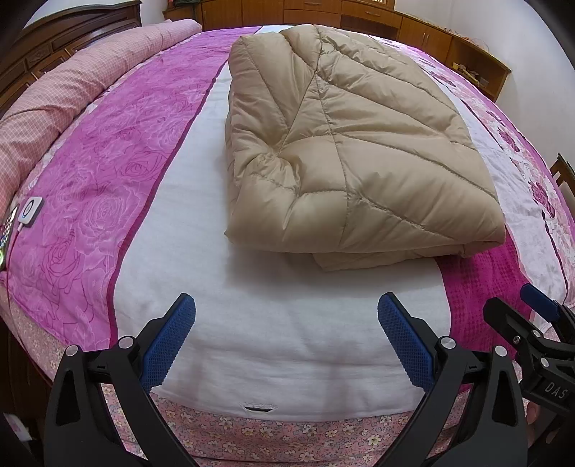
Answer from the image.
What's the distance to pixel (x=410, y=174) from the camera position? about 11.6 cm
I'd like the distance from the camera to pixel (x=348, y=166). about 12.0 cm
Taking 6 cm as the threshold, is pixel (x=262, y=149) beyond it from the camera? yes
